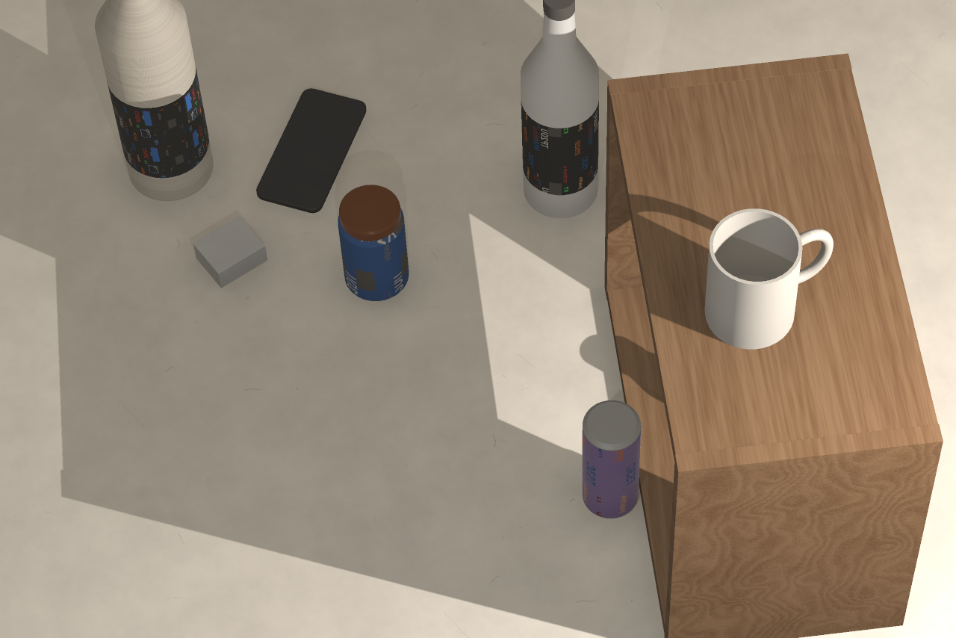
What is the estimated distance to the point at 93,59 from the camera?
9.469 ft

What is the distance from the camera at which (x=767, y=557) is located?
2.350m

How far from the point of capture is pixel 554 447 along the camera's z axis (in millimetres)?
2607

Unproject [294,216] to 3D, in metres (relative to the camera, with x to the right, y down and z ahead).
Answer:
(-0.186, -0.104, 2.766)

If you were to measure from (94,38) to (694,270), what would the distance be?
0.872 metres

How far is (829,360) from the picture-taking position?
89.11 inches

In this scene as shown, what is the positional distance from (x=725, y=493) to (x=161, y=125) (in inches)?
29.51

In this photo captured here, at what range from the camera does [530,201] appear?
2757 millimetres

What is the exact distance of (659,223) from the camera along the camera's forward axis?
2.345 m

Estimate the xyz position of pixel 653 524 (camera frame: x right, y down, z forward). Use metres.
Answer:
(0.164, 0.191, 2.539)

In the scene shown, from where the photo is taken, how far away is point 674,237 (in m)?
2.336

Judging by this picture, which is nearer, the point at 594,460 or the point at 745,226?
the point at 745,226

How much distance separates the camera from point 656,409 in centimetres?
260.8

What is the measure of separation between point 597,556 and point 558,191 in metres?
0.391

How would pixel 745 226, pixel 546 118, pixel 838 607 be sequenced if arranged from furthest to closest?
pixel 546 118
pixel 838 607
pixel 745 226

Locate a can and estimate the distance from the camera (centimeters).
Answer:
(611, 459), 246.5 centimeters

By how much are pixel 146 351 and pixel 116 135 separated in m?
0.272

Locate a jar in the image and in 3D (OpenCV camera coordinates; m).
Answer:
(373, 243), at (-0.101, -0.073, 2.620)

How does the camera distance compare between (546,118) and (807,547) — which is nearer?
(807,547)
